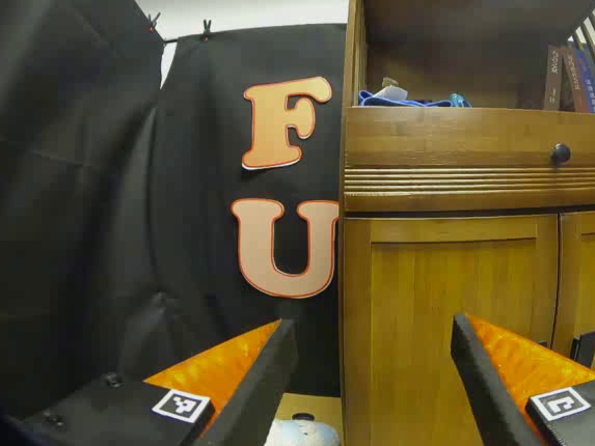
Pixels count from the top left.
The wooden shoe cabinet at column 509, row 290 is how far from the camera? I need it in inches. 13.9 in
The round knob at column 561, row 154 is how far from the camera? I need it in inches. 12.0 in
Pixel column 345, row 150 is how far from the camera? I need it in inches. 15.6 in
